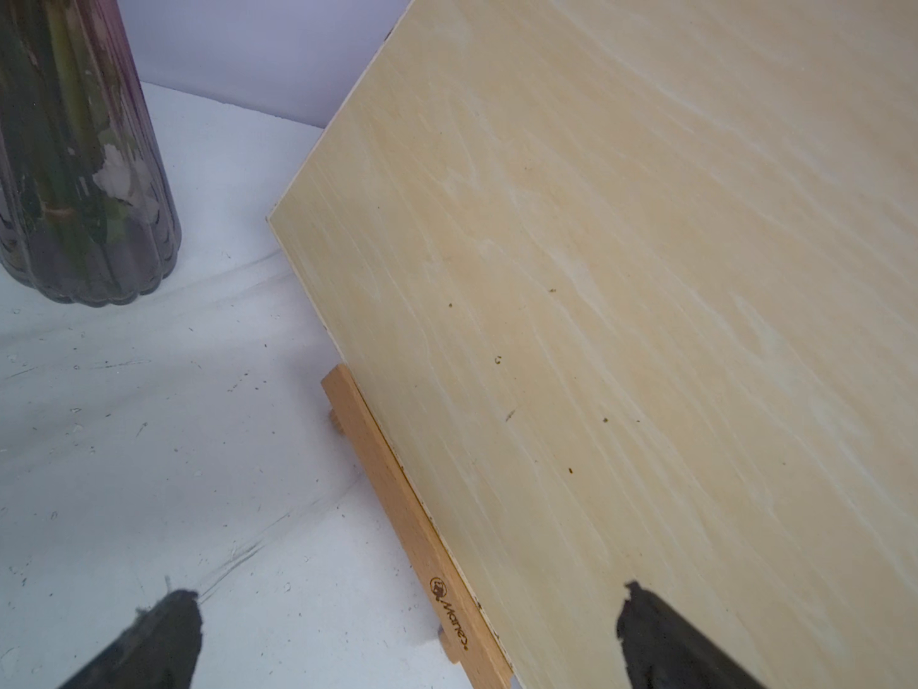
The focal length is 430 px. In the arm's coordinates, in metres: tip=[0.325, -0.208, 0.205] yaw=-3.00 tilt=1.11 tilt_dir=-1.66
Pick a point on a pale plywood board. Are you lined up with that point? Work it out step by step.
Pale plywood board: pixel (678, 219)
Going straight down, the gripper lands at: (284, 653)
Error right in the picture ≈ 0.087 m
Error up in the picture ≈ 0.121 m
Picture right, in the arm's axes = (cos(yaw), sin(yaw)) = (cos(-3.00), sin(-3.00)) = (-0.990, -0.141)
Picture up, in the arm's axes = (-sin(yaw), cos(yaw)) = (0.141, -0.990)
Move = error right × picture right + error up × picture up = 0.087 × (-0.990, -0.141) + 0.121 × (0.141, -0.990) = (-0.069, -0.132) m
New position = tip + move = (0.325, -0.208) + (-0.069, -0.132) = (0.256, -0.340) m
Length of the move = √((-0.069)² + (-0.132)²) = 0.149 m
Lined up (within 0.02 m)? 0.149 ≥ 0.02, so no
